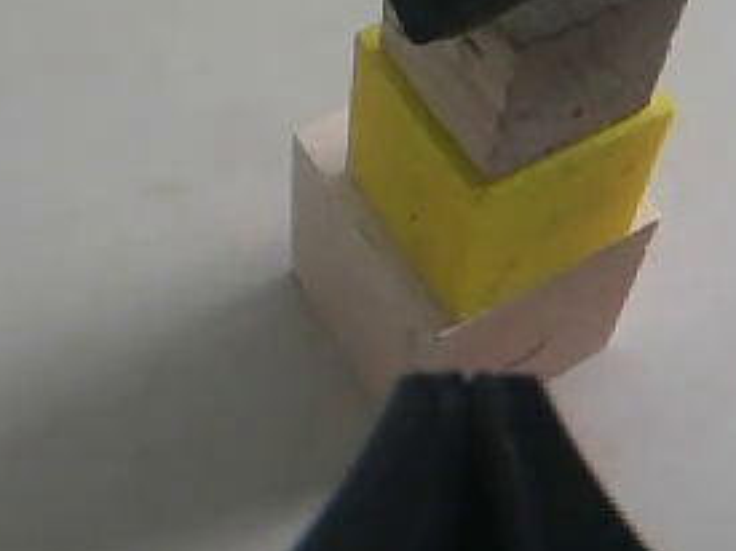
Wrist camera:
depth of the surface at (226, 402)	431 mm
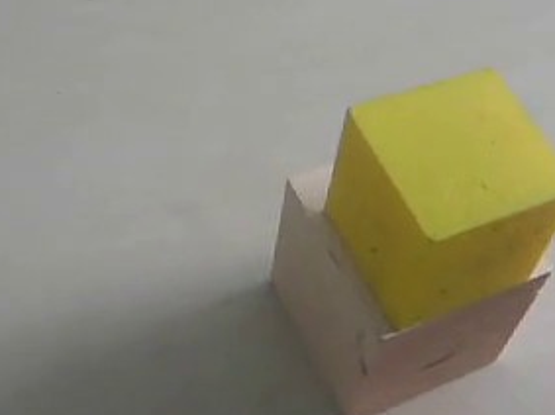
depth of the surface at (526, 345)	440 mm
